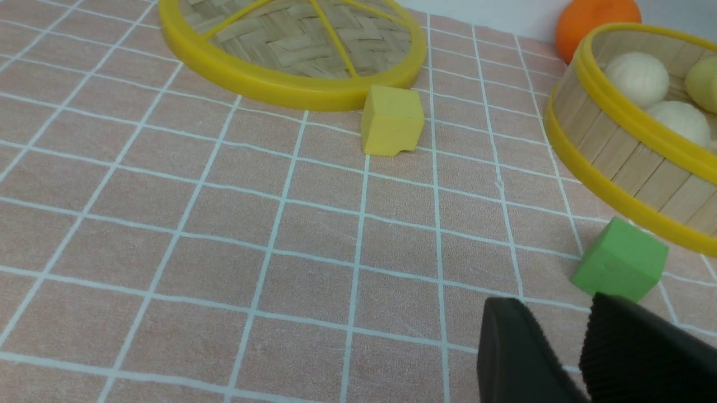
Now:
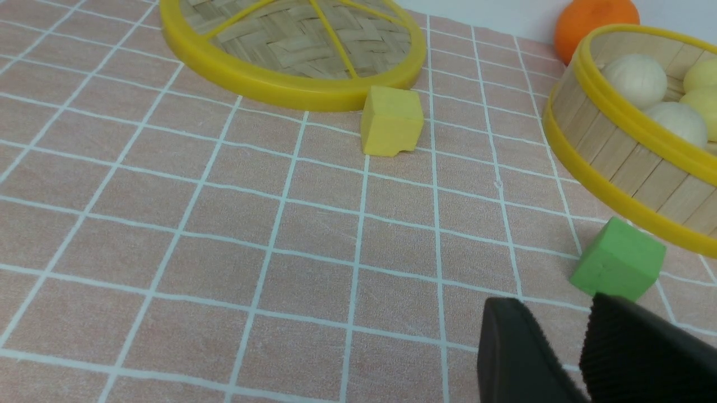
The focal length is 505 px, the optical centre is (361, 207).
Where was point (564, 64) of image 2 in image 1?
[566, 62]
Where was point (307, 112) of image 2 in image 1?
[306, 111]
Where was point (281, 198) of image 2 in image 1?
[281, 198]
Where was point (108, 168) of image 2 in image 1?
[107, 168]
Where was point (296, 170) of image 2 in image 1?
[296, 170]
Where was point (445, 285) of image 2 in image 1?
[446, 286]
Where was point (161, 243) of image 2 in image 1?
[159, 244]
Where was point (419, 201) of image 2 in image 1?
[419, 201]
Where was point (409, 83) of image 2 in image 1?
[409, 82]
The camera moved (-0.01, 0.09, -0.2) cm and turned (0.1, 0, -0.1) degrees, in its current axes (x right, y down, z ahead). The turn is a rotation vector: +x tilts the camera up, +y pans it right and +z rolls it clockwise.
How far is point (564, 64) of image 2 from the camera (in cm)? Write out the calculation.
In image 1: (566, 62)
Lens distortion: small
Corrected for the turn = (566, 62) rotated by (-0.1, 0, 0.1) degrees = (566, 63)
Shift in x = 566 - 564 = 2 px, too small to triangulate
Depth by eye: about 53.5 cm
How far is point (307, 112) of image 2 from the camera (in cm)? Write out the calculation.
In image 1: (306, 111)
Lens distortion: small
Corrected for the turn = (306, 111) rotated by (-0.1, 0, 0.1) degrees = (306, 112)
Shift in x = 306 - 307 = -1 px, too small to triangulate
Depth by eye: about 37.6 cm
